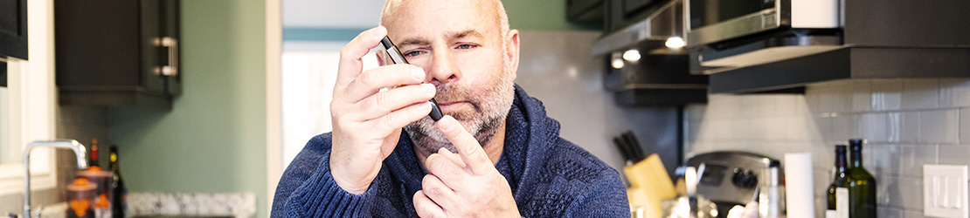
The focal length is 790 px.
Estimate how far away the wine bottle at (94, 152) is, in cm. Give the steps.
Endpoints: (93, 138), (94, 166)
True span ≈ 9.2 cm
Apparent span = √((94 − 93)² + (166 − 138)²) = 28 px
Depth = focal length × true span / apparent span = 790 × 9.2 / 28 = 259.6 cm
